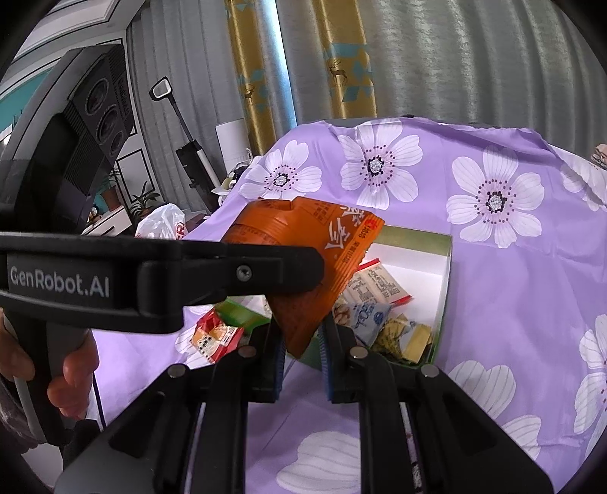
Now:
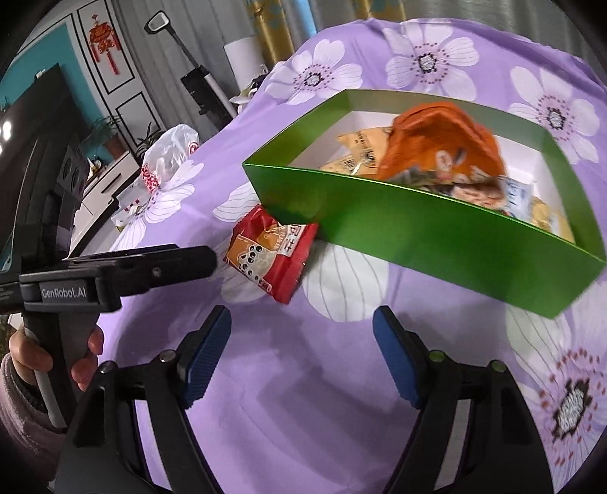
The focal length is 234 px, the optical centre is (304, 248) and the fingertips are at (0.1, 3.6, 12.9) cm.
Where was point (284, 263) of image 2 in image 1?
[222, 349]
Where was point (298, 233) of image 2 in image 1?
[232, 333]
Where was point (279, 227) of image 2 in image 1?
[223, 326]
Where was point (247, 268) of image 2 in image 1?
[202, 350]
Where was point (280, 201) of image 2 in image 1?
[224, 311]
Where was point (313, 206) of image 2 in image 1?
[243, 318]
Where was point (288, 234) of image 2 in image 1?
[227, 332]
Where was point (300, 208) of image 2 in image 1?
[236, 316]
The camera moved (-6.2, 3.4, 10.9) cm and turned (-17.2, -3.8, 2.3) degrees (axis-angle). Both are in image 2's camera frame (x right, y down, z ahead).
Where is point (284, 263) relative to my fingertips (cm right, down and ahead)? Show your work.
Match in image 1: (222, 349)
Lens distortion: too large to triangulate
Estimated depth ≈ 17.2 cm
Right of the camera = (x − centre x) × depth / focal length = (284 − 304) × 17.2 / 234 = -1.5 cm
Down from the camera = (y − centre y) × depth / focal length = (263 − 248) × 17.2 / 234 = 1.1 cm
Offset = (right, down, depth) − fingertips = (-1.5, 1.1, 17.2) − (0.1, 3.6, 12.9) = (-1.6, -2.5, 4.3) cm
Between the fingers? no
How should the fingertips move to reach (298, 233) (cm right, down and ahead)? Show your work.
Match in image 1: (232, 333)
Lens distortion: too large to triangulate
Estimated depth ≈ 17.8 cm
Right of the camera = (x − centre x) × depth / focal length = (298 − 304) × 17.8 / 234 = -0.5 cm
Down from the camera = (y − centre y) × depth / focal length = (233 − 248) × 17.8 / 234 = -1.1 cm
Offset = (right, down, depth) − fingertips = (-0.5, -1.1, 17.8) − (0.1, 3.6, 12.9) = (-0.6, -4.7, 4.9) cm
Between the fingers? no
